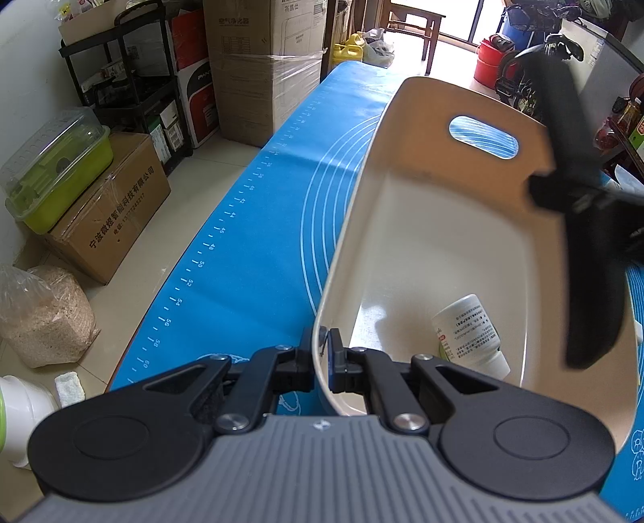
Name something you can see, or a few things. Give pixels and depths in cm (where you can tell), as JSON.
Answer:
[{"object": "white bottle", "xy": [469, 332]}, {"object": "blue mat", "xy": [258, 241], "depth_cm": 26.9}, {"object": "cream plastic bin", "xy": [435, 225], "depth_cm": 29.2}, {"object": "black shelf rack", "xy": [133, 81], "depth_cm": 61.3}, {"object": "green lidded container", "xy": [60, 173]}]

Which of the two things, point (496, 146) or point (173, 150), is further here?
point (173, 150)

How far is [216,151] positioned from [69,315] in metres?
0.762

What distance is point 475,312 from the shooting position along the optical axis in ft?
0.598

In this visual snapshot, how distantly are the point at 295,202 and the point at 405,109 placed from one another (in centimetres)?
14.5

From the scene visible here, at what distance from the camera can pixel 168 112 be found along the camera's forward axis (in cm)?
80.7

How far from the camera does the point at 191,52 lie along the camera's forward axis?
2.370 ft

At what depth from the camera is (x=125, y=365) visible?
197mm

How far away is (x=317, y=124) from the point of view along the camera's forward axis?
377 mm

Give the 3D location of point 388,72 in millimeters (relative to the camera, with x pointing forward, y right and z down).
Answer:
(500, 128, -375)

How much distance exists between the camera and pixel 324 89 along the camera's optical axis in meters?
0.435

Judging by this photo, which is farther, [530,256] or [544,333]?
[530,256]

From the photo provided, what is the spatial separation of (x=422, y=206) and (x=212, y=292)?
0.225 meters

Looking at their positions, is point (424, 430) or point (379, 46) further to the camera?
point (379, 46)

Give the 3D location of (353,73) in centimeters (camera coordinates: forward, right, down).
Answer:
(47.9, 5.5, -35.0)

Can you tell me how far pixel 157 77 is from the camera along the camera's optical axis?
0.747 metres

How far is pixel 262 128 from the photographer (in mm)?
965

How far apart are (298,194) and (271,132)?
0.779m
